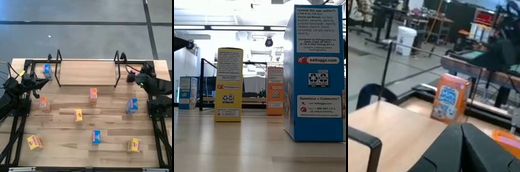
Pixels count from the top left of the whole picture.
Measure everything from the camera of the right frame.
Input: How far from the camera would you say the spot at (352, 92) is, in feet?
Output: 10.5 feet
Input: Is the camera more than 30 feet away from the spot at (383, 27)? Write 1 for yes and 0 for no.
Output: 0
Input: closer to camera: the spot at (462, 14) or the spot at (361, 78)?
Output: The spot at (361, 78)
